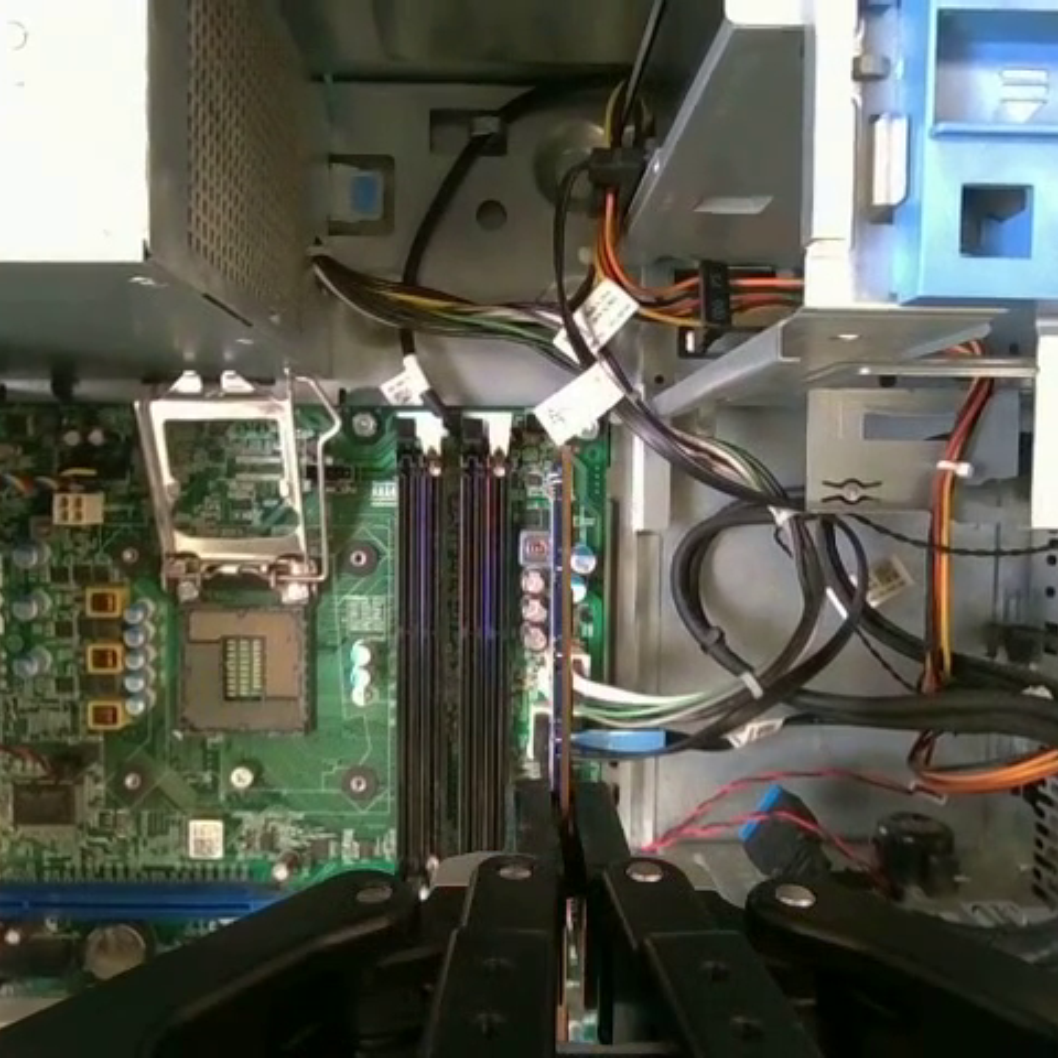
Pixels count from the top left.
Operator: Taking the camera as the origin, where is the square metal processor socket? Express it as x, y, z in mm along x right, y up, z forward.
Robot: (-85, -37, 286)
